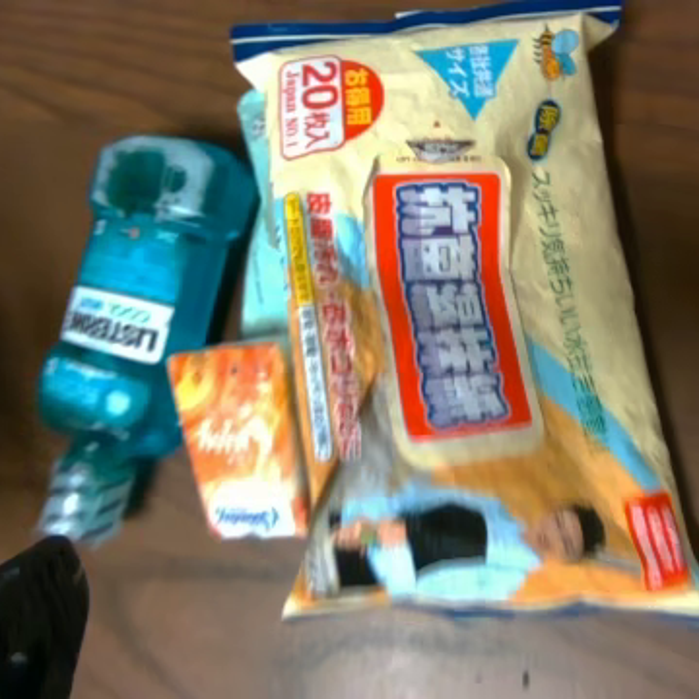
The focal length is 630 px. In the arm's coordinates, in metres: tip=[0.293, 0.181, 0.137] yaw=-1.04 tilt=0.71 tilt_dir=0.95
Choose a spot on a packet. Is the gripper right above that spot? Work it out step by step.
Packet: pixel (498, 505)
Where the gripper would land: (494, 532)
Offset right in the image ≈ 0.000 m
Offset up in the image ≈ 0.007 m
Image right, in the arm's axes = (cos(yaw), sin(yaw)) = (cos(-1.04), sin(-1.04)) = (0.506, -0.862)
Image up, in the arm's axes = (-sin(yaw), cos(yaw)) = (0.862, 0.506)
Move = offset right · image right + offset up · image up = 0.000 · (0.506, -0.862) + 0.007 · (0.862, 0.506) = (0.006, 0.004) m
Target = tip + move = (0.293, 0.181) + (0.006, 0.004) = (0.299, 0.185) m
Distance to move = √(0.006² + 0.004²) = 0.007 m
Lined up (within 0.02 m)? 0.007 < 0.02, so yes
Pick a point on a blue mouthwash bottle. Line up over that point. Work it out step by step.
Blue mouthwash bottle: pixel (173, 187)
Where the gripper would land: (494, 532)
Offset right in the image ≈ -0.128 m
Offset up in the image ≈ 0.131 m
Image right, in the arm's axes = (cos(yaw), sin(yaw)) = (cos(-1.04), sin(-1.04)) = (0.506, -0.862)
Image up, in the arm's axes = (-sin(yaw), cos(yaw)) = (0.862, 0.506)
Move = offset right · image right + offset up · image up = -0.128 · (0.506, -0.862) + 0.131 · (0.862, 0.506) = (0.048, 0.177) m
Target = tip + move = (0.293, 0.181) + (0.048, 0.177) = (0.341, 0.358) m
Distance to move = √(0.048² + 0.177²) = 0.183 m
Lined up before the move (within 0.02 m)? 0.183 ≥ 0.02, so no
